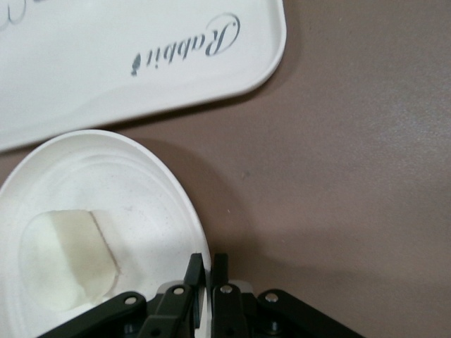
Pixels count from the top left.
- Find the true width of the bun. (in millimeters) Format: JSON
- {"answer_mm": 63}
- How far off is the plate at (120, 177) from the lettered tray at (106, 63) (millimeters)? Format: JSON
- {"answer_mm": 94}
- Work out how far the lettered tray is from the camera's viewpoint. (in millimeters) Format: JSON
- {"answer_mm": 212}
